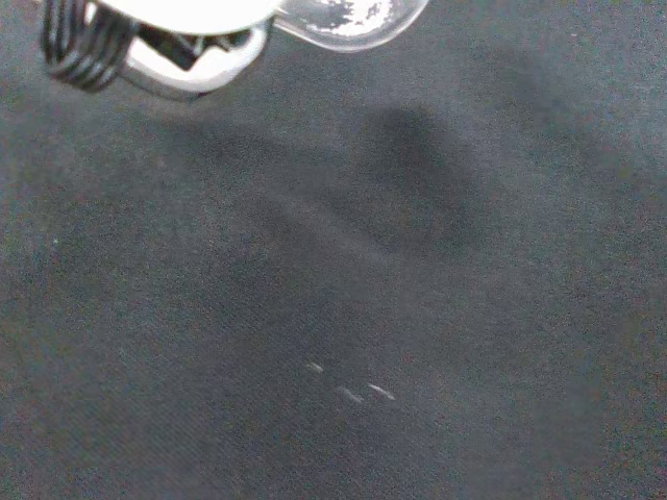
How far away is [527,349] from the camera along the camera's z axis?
0.473 feet

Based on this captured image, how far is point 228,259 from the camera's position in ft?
0.475

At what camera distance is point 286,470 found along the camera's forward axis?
125 millimetres

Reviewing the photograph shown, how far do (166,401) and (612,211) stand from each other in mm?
119

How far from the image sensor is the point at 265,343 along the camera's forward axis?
0.449 ft

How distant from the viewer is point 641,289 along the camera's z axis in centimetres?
15.6

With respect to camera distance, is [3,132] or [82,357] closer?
[82,357]

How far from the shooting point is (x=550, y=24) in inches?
7.73

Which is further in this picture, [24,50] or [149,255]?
[24,50]

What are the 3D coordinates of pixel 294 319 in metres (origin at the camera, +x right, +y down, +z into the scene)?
(-0.009, 0.015, 0.140)

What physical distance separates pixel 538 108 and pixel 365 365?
0.092m

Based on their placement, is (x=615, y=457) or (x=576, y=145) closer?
(x=615, y=457)

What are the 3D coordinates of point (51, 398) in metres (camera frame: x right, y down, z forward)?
(-0.056, 0.029, 0.126)

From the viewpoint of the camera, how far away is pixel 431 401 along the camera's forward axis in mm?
135

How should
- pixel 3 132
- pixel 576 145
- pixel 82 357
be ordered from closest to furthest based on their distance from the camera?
pixel 82 357 < pixel 3 132 < pixel 576 145

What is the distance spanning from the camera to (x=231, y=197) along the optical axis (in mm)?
153

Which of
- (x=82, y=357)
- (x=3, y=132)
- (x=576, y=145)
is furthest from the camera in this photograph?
(x=576, y=145)

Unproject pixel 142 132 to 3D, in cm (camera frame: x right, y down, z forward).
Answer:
(-4.8, -2.9, 15.8)

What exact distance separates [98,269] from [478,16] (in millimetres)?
133

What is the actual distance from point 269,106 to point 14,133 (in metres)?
0.062

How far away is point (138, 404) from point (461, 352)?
0.226 ft

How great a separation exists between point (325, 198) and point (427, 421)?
0.058 metres

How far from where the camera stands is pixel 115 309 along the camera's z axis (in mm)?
136
